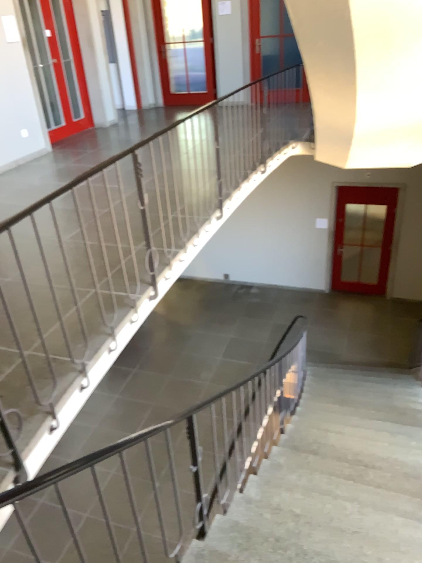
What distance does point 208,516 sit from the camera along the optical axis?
274cm

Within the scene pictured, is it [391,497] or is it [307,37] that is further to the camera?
[391,497]

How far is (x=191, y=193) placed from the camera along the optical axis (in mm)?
3643

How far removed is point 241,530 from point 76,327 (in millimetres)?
1494

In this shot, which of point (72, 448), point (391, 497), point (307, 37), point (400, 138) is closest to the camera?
point (72, 448)

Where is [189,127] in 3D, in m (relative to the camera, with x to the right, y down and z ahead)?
(-0.16, -1.09, 3.48)

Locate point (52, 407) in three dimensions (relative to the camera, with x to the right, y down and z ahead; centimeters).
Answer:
(-72, 60, 217)

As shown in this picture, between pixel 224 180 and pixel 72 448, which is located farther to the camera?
pixel 224 180

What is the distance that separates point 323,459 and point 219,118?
296 centimetres

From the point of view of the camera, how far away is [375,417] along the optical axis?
4930 millimetres

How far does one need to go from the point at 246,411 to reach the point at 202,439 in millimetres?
601

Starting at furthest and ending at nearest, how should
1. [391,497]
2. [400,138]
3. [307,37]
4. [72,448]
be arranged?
1. [400,138]
2. [391,497]
3. [307,37]
4. [72,448]

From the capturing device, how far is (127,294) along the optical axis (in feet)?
10.2

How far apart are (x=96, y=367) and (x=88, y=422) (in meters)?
0.28

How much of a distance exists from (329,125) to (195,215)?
4.91ft

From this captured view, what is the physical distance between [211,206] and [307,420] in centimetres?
231

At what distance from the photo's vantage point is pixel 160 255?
3.60m

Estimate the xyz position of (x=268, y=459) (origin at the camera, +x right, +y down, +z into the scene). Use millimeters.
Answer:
(454, 1438, 3689)

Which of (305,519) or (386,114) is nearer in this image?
(305,519)

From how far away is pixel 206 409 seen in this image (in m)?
2.53

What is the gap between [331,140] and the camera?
4609 millimetres

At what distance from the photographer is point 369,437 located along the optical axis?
4.39 meters

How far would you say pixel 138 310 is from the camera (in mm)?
3006
